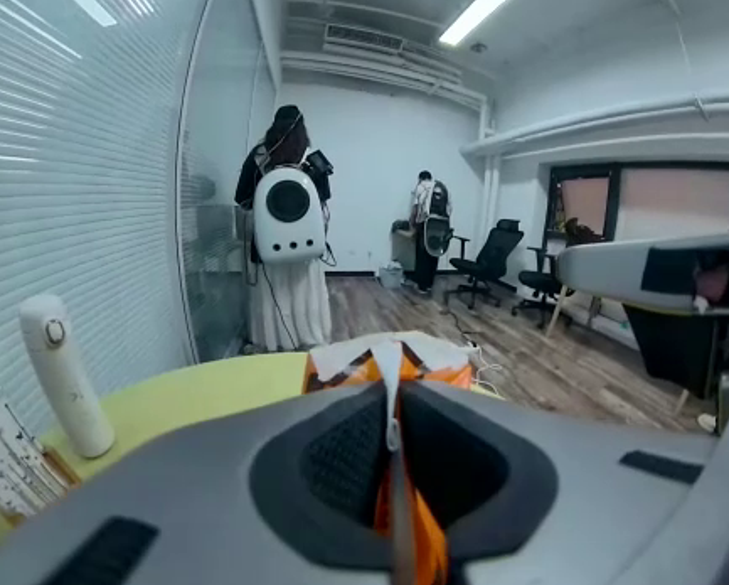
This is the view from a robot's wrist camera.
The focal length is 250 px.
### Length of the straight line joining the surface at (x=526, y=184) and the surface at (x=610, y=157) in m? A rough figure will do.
approx. 1.1 metres

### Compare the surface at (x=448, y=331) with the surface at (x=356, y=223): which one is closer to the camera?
the surface at (x=448, y=331)

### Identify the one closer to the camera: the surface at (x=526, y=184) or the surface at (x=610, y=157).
the surface at (x=610, y=157)

